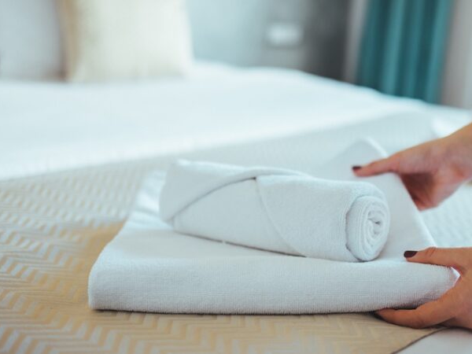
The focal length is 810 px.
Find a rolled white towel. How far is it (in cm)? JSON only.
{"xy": [276, 211], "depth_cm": 79.2}
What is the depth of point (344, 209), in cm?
76.8
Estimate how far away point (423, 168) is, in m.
0.985
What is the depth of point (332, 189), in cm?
79.0
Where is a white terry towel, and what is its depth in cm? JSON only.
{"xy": [258, 271], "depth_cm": 73.1}
